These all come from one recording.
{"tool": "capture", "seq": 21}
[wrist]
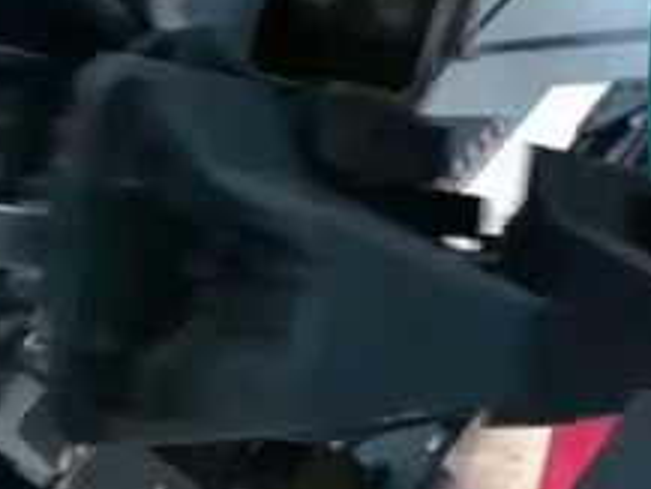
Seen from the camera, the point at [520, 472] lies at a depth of 532 millimetres.
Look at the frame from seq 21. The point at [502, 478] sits 536 millimetres from the camera.
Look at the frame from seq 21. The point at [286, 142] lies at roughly 163 millimetres from the camera.
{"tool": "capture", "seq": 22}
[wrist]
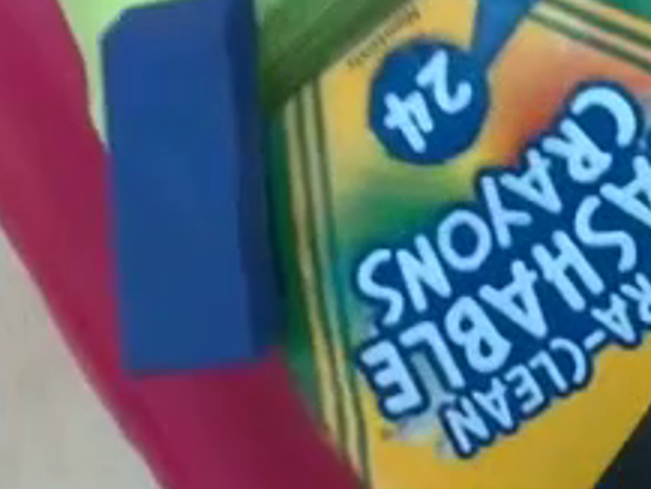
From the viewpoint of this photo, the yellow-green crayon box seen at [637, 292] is 115 millimetres away.
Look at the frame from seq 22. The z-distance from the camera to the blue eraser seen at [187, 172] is 136 millimetres.
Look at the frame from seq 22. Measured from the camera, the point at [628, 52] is 118 millimetres away.
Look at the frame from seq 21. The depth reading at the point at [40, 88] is 182 millimetres.
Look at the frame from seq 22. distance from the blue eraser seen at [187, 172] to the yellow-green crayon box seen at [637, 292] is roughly 61 millimetres
